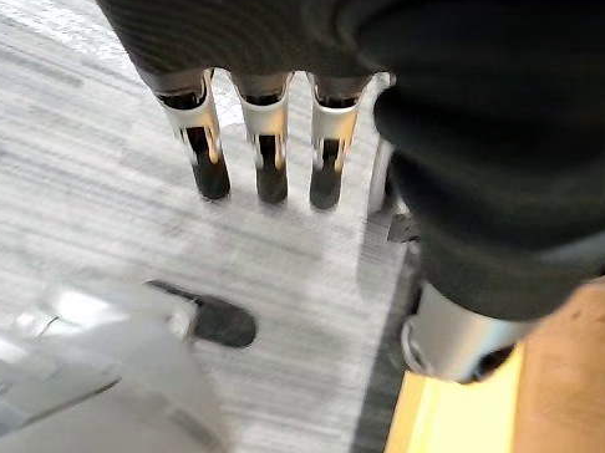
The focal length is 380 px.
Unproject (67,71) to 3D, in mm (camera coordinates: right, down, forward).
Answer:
(-350, -230, 566)

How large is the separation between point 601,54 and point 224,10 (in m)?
0.05

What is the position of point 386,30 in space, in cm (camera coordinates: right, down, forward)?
(1.1, -2.6, 5.2)

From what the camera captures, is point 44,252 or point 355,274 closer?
point 44,252

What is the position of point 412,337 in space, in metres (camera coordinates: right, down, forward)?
(0.040, 0.040, 0.132)

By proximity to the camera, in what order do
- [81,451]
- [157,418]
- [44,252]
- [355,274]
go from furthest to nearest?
[355,274] → [44,252] → [157,418] → [81,451]

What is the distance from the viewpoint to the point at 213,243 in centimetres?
57.5

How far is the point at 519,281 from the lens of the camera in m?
0.07

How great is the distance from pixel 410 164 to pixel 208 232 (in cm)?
53.7

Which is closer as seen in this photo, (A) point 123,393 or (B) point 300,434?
(A) point 123,393

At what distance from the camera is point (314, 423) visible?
0.58 metres

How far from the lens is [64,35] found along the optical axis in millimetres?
573

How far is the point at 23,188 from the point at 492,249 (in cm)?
62.9

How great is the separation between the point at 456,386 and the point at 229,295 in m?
0.34

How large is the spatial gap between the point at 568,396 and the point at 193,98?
1.556 ft

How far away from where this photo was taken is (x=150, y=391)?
17.5 centimetres

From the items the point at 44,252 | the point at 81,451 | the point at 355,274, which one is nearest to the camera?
the point at 81,451

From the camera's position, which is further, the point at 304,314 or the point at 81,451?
the point at 304,314

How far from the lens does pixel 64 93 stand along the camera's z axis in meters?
0.56

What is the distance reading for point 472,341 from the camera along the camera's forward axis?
0.10m

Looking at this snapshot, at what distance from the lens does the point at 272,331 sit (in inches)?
22.85

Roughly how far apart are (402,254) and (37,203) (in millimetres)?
579

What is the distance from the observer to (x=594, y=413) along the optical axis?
14.21 inches
